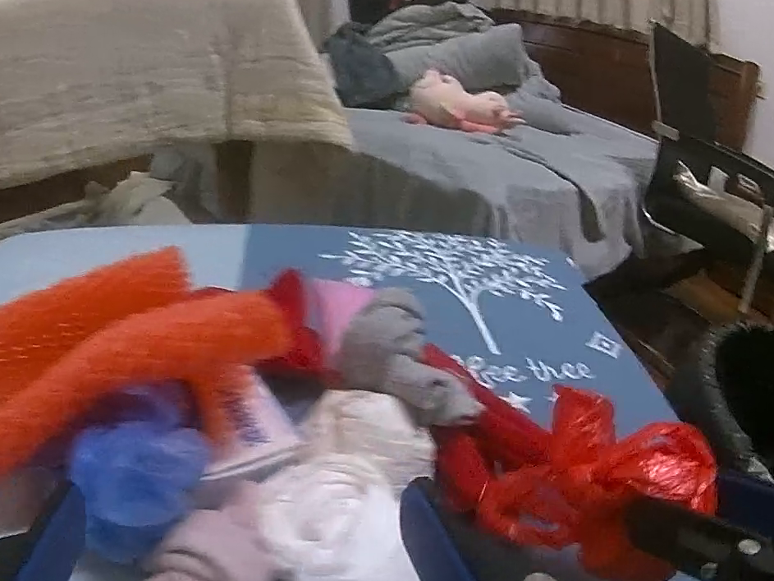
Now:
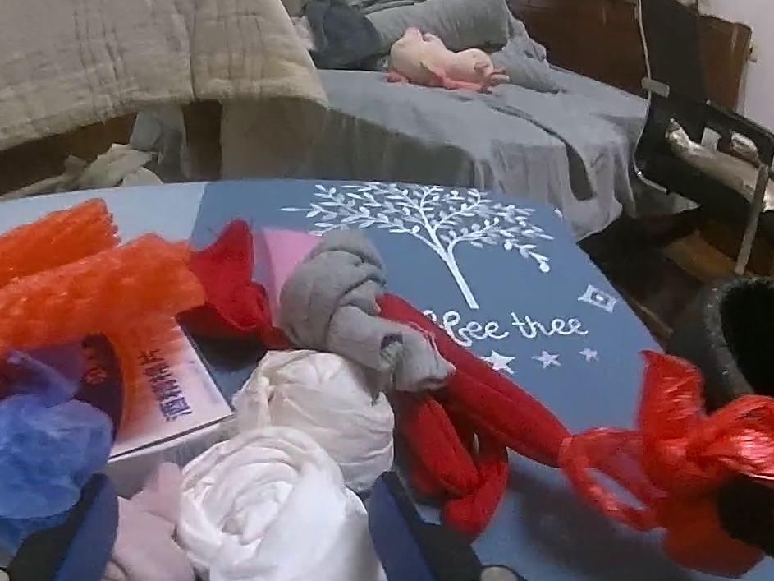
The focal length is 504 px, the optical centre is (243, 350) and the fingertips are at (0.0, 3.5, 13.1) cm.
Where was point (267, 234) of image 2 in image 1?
[319, 284]
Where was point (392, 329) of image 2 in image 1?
[435, 375]
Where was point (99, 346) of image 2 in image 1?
[182, 381]
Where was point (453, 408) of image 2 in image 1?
[480, 440]
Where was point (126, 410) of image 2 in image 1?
[209, 437]
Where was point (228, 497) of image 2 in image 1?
[308, 511]
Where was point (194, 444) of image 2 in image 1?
[272, 466]
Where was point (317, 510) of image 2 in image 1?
[383, 521]
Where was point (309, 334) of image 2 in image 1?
[365, 377]
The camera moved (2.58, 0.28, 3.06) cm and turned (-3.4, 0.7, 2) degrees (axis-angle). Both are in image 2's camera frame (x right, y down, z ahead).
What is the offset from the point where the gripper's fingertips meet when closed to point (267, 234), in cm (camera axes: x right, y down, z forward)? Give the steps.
Match in image 1: (319, 284)
Lens distortion: small
With the camera's turn undone = (319, 284) rotated by (3.4, -0.7, -2) degrees = (311, 251)
Parallax in x = 311 − 267 = 44 px
Pixels from centre = 311 − 243 = 68 px
Depth = (focal length × move right − pixels from centre × move ahead) / parallax = (504 × 2.58 − 68 × 3.06) / 44 = (1300.32 − 208.08) / 44 = 1092.24 / 44 = 24.8 cm
Right of the camera = (x − centre x) × depth / focal length = (267 − 243) × 24.8 / 504 = 1.2 cm
Down from the camera = (y − centre y) × depth / focal length = (234 − 350) × 24.8 / 504 = -5.7 cm
From the fingertips = (right, down, depth) − fingertips = (1.2, -5.7, 24.8) − (0.0, 3.5, 13.1) = (1.2, -9.2, 11.7) cm
Would closing now pinch that exact spot? no
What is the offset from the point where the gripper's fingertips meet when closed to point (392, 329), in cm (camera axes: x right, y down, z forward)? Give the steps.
Match in image 1: (435, 375)
Lens distortion: too large to triangulate
Depth by eye ≈ 16.4 cm
Right of the camera ≈ 5.0 cm
Down from the camera ≈ -0.7 cm
From the fingertips = (right, down, depth) − fingertips = (5.0, -0.7, 16.4) − (0.0, 3.5, 13.1) = (5.0, -4.2, 3.3) cm
Would closing now pinch that exact spot? no
